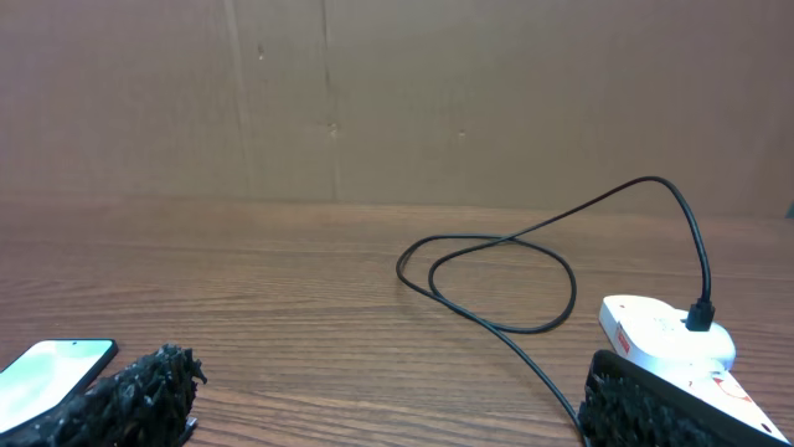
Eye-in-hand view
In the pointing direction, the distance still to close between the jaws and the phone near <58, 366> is 0.18m.
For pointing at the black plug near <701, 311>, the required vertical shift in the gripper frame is down.
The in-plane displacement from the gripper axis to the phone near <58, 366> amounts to 0.28m left and 0.18m down.
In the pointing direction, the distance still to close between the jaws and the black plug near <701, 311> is 0.16m.
